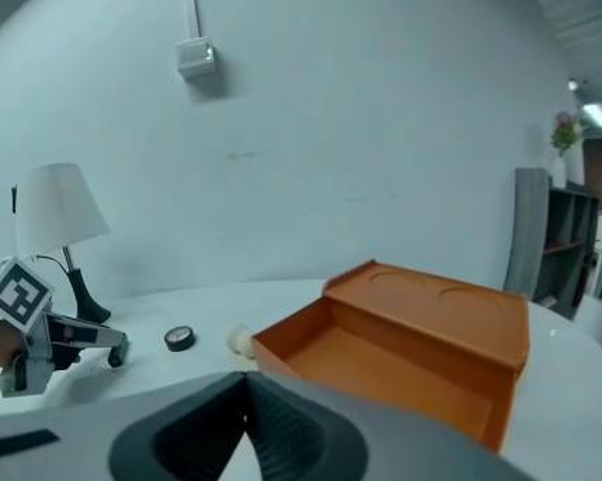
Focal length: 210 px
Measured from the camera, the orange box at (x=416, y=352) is 0.217 meters away.
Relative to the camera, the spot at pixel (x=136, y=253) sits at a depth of 0.462 meters.
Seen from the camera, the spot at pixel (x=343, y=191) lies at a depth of 0.532 meters.
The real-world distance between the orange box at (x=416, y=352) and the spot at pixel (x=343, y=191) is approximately 0.399 meters.
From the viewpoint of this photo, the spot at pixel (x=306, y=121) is 0.485 meters away.
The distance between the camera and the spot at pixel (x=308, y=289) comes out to 0.465 meters.
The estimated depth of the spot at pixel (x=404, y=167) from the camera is 0.548 meters.
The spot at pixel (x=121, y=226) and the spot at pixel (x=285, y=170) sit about 0.462 meters from each other.
